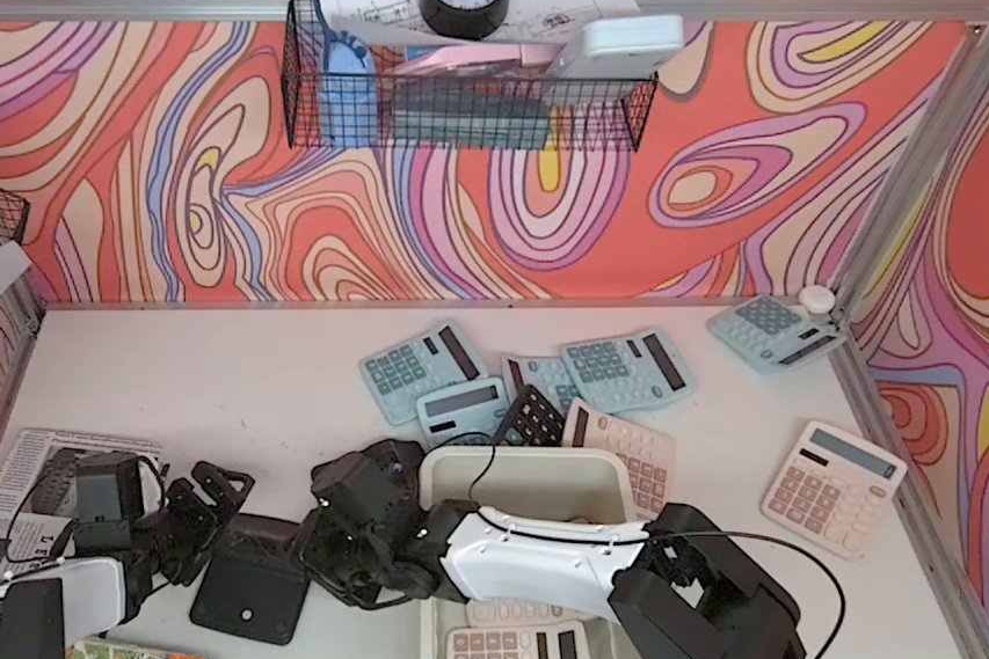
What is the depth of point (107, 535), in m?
0.76
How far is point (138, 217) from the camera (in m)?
1.15
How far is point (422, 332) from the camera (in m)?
1.18
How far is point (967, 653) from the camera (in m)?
0.93
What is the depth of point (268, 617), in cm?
91.8
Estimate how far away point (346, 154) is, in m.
1.09
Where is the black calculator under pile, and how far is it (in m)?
(537, 418), 1.024 m
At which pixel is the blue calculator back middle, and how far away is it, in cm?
(613, 372), 111.4 cm
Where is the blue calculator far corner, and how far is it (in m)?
(765, 331), 1.170 m
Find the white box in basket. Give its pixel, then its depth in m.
(640, 42), 0.718 m
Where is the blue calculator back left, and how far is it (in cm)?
(401, 374), 113.1 cm
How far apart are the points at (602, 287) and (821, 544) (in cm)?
46.0
